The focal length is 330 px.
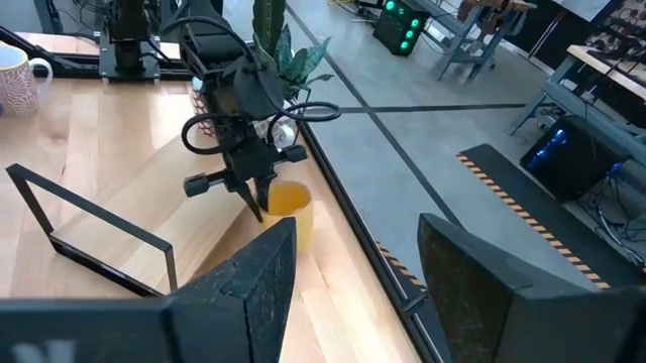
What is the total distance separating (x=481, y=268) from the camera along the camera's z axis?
0.226 ft

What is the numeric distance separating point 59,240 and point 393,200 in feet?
5.30

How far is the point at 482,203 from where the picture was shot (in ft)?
6.76

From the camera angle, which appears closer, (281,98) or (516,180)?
(281,98)

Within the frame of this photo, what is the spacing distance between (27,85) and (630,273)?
285.4cm

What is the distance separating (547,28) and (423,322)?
15.138ft

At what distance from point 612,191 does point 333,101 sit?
6.521 feet

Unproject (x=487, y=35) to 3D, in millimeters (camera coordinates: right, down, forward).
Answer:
(1759, -1526, 3448)

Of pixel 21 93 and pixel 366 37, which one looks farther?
pixel 366 37

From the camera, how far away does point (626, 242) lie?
6.932 feet

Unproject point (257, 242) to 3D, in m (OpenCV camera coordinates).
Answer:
(-0.016, 0.016, 0.085)

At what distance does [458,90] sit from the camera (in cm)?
308.8

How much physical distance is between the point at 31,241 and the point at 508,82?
4109mm

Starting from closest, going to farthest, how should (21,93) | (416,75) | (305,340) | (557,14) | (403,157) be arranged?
(305,340) → (21,93) → (403,157) → (416,75) → (557,14)

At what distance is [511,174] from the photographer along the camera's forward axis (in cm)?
235.2

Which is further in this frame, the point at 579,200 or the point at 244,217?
the point at 579,200

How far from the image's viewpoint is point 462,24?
9.366 ft

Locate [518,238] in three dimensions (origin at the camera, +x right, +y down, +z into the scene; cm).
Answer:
(116.1, 34.4, 191.8)

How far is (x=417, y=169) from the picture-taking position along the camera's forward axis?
2108 mm

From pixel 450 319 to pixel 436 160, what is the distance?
228.8cm

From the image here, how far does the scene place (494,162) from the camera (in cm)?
239.8

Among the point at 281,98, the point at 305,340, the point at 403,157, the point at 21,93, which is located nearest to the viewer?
the point at 281,98

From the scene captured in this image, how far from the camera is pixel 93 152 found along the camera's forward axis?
60.2 cm
